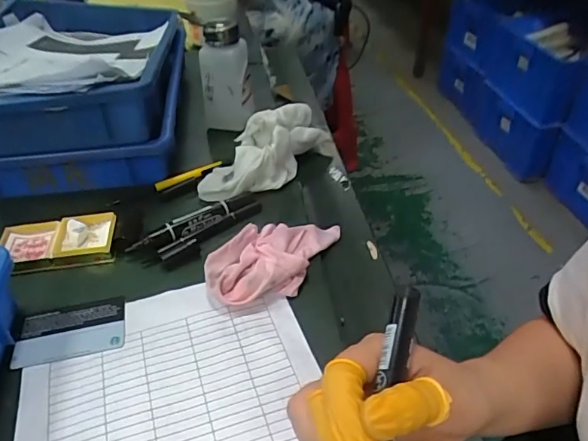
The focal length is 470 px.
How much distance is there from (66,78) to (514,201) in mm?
1508

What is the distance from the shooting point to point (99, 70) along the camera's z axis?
42.9 cm

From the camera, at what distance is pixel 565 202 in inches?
60.95

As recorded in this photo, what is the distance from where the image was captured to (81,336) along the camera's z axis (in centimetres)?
36.2

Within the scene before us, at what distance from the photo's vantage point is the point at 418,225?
1536mm

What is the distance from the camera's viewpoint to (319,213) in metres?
0.482

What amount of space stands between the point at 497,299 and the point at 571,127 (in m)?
0.623

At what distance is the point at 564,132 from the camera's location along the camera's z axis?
155.3cm

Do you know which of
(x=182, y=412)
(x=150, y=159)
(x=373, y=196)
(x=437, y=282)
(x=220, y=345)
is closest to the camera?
(x=182, y=412)

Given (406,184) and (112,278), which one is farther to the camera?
(406,184)

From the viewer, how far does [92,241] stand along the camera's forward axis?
444 mm

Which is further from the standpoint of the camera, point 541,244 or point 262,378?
point 541,244

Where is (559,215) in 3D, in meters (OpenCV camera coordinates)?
(0.821, -0.015, 1.533)

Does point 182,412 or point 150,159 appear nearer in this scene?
point 182,412

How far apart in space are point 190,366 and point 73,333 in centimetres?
10.3

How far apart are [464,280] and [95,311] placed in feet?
3.901

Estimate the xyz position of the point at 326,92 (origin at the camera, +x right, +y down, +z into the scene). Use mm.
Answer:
(106, -427, 1584)

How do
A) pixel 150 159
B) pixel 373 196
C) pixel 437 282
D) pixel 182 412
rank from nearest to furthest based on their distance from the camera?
pixel 182 412 → pixel 150 159 → pixel 437 282 → pixel 373 196

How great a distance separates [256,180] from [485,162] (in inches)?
58.56

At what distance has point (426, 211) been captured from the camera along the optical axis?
5.209ft

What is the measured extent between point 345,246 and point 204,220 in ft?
0.449

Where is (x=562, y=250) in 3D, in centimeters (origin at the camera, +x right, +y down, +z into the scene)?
(79.2, 9.1, 146.3)

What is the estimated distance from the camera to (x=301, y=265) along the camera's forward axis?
0.397 meters
